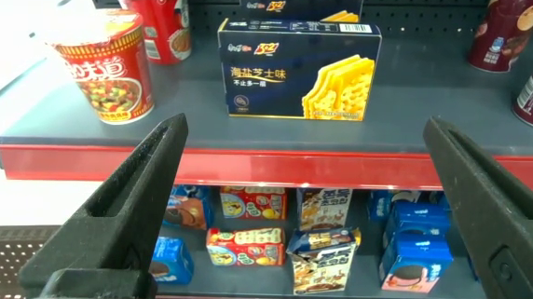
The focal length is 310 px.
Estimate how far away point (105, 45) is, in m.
0.275
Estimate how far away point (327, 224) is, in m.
0.668
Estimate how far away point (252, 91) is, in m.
0.324
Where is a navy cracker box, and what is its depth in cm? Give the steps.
Location: (300, 69)
Opposite edges: (221, 67), (373, 72)
Apparent span = sqrt((373 - 221)^2 + (72 - 67)^2) = 152 px
Actual span: about 15.2 cm
Depth = focal length * actual span / apparent span = 310 * 15.2 / 152 = 31.0 cm
